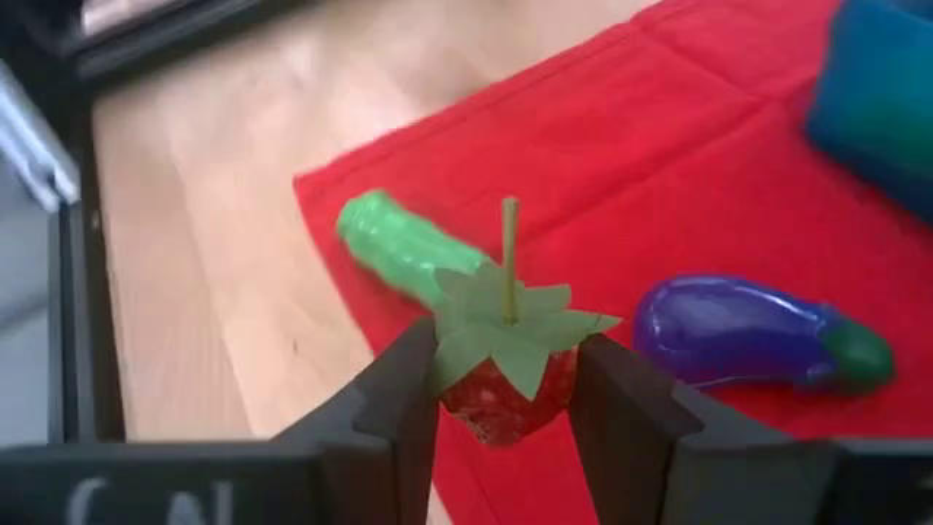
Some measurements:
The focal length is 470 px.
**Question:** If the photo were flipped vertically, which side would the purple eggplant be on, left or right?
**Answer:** right

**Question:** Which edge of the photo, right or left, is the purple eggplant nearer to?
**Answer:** right

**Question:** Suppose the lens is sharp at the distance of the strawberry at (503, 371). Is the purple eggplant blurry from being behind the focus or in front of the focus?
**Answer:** behind the focus

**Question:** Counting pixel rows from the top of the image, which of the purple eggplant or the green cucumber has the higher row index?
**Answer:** the purple eggplant

